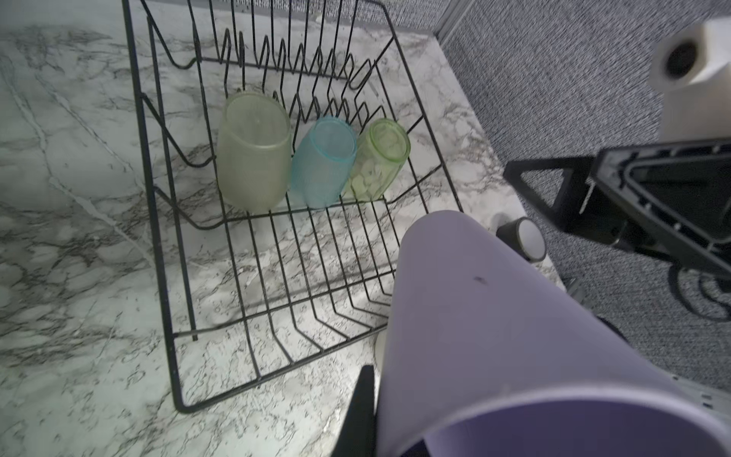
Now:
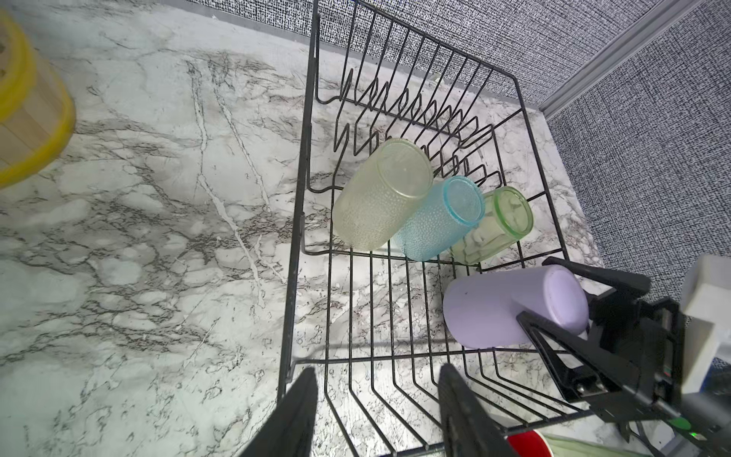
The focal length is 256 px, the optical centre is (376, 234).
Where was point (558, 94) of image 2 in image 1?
[446, 14]
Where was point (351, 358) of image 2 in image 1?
[268, 309]
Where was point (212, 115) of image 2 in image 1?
[43, 107]
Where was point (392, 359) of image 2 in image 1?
[310, 299]
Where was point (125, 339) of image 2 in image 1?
[17, 359]
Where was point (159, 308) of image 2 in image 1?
[46, 321]
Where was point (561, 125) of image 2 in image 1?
[455, 47]
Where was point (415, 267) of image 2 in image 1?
[324, 215]
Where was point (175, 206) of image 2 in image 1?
[29, 217]
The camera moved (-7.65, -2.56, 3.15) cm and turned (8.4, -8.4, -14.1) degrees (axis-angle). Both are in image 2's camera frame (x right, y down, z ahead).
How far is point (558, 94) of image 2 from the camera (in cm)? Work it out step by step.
In image 1: (446, 14)
Lens distortion: small, but non-square pixels can throw off triangulation
Estimated depth ≈ 68.5 cm
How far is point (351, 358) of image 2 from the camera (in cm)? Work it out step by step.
In image 1: (268, 309)
Lens distortion: small, but non-square pixels can throw off triangulation
Estimated depth ≈ 27.6 cm
